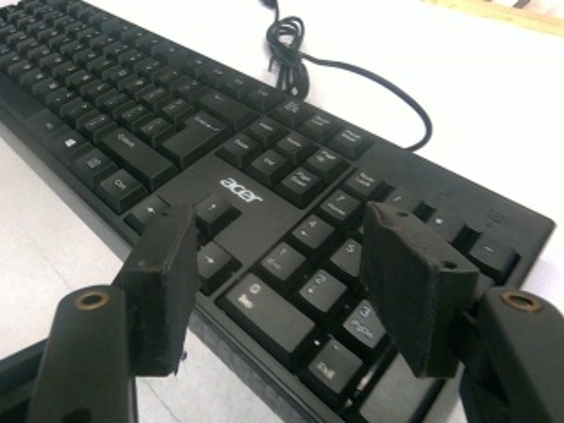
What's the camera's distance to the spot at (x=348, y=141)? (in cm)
19.6 centimeters.
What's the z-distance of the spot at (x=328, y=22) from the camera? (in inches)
13.6 inches.
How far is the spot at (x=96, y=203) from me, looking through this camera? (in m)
0.173 meters.
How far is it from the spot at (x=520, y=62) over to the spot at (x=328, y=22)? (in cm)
15.4 centimeters.
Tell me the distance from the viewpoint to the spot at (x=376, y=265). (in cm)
9.5 centimeters.
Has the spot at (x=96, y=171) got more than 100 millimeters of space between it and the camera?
Yes.
